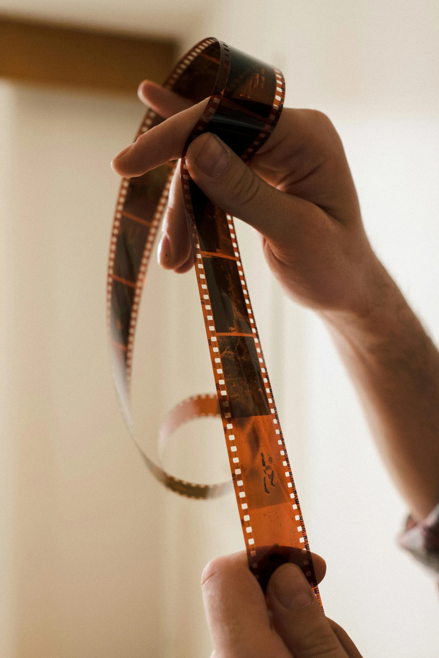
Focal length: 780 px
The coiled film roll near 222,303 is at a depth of 394 millimetres.
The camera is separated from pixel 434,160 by 502 millimetres.
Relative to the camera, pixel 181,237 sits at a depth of 453 millimetres.
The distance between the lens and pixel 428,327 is 497 millimetres.
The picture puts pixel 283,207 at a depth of 415 millimetres.
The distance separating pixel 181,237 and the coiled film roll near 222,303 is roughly 76 millimetres.
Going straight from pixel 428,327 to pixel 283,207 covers 143 millimetres.
